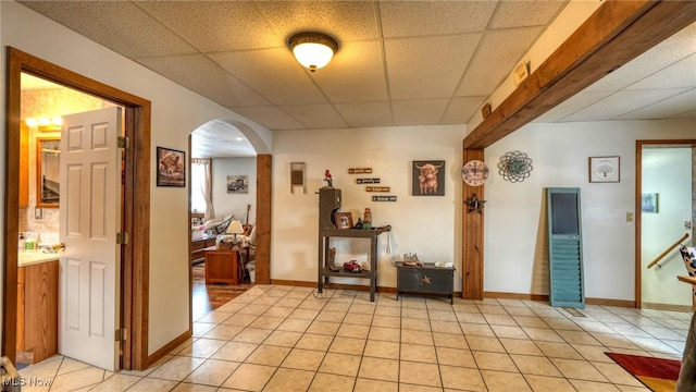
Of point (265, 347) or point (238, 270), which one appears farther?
point (238, 270)

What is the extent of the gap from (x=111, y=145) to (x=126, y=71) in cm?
58

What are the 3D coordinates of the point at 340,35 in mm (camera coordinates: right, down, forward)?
(-45, -1019, 1815)

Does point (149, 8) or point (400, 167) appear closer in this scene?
point (149, 8)

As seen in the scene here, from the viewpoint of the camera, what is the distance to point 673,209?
3795 mm

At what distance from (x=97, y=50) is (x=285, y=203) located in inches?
114

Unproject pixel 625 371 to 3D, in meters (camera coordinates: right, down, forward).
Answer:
(2.21, 1.40, 2.27)

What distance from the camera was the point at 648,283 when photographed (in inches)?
148

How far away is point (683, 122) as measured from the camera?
3564 millimetres

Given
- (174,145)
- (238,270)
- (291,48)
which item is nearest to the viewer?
(291,48)

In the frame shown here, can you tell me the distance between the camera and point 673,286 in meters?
3.68

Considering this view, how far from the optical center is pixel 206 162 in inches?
313

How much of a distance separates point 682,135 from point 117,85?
605 cm

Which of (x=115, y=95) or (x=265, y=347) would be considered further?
(x=265, y=347)

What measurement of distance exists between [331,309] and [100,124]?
292 cm

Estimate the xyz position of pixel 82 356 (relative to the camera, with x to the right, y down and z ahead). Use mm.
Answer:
(-2189, 1320, 2352)

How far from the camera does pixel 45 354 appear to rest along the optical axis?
2359 millimetres

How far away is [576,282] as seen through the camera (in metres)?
3.67

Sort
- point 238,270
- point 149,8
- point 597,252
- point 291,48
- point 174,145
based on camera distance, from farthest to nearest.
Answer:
1. point 238,270
2. point 597,252
3. point 174,145
4. point 291,48
5. point 149,8

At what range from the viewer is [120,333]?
7.44 feet

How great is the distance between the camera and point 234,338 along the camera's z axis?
2.79m

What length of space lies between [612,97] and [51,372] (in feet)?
18.1

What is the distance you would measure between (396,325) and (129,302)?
2475 millimetres
